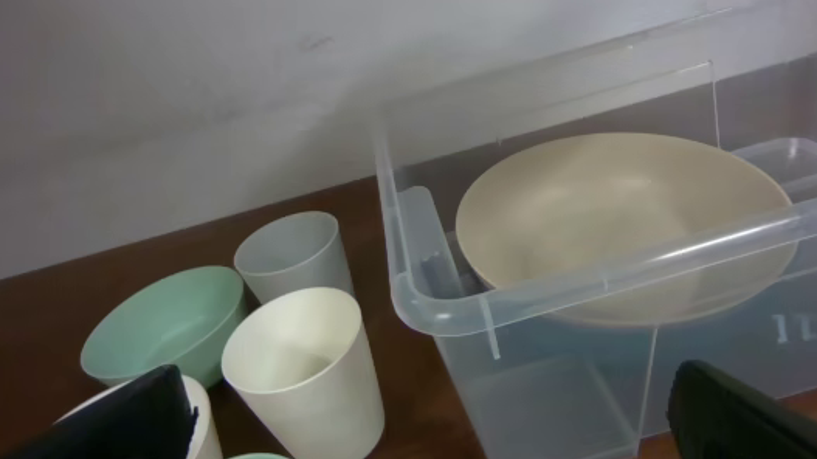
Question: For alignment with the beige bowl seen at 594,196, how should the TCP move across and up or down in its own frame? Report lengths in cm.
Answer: The gripper should go 12.6 cm right and 9.3 cm down.

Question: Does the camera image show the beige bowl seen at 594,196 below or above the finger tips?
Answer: In the camera image, the beige bowl seen at 594,196 is above the finger tips.

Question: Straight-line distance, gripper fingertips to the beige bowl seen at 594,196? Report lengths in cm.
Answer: The beige bowl seen at 594,196 is 33.4 cm away.

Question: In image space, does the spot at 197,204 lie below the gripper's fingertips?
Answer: No.

